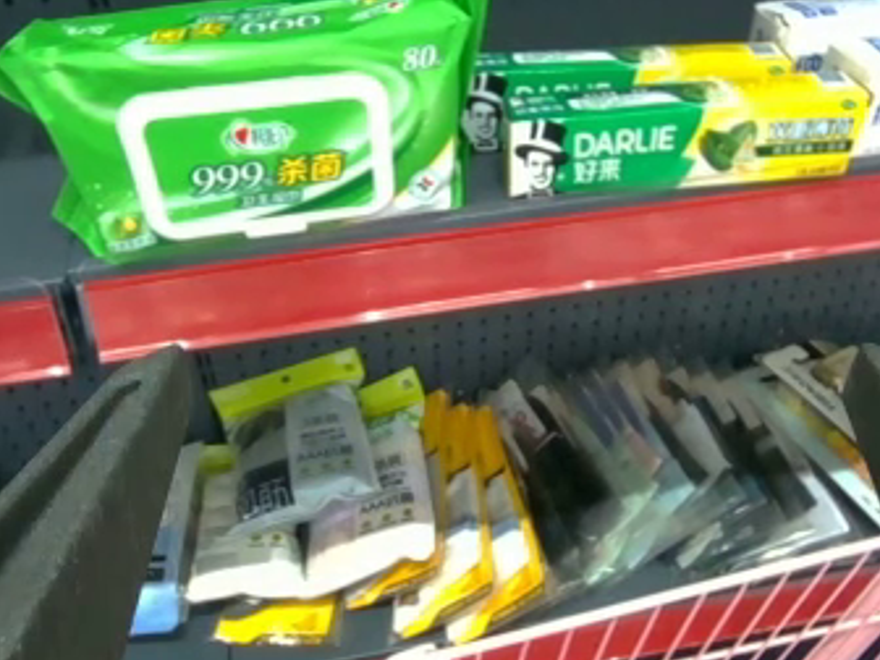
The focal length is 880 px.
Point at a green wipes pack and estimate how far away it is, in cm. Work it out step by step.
Pixel: (250, 116)
Edge pixels: (55, 144), (468, 86)
Size in pixels = √((468 - 55)² + (144 - 86)²) = 417 px
Actual size ≈ 18.2 cm
Distance from the camera = focal length · actual size / size in pixels = 880 · 18.2 / 417 = 38.4 cm
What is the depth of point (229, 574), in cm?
75.1
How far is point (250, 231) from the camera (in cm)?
42.0
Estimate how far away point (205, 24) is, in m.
0.384
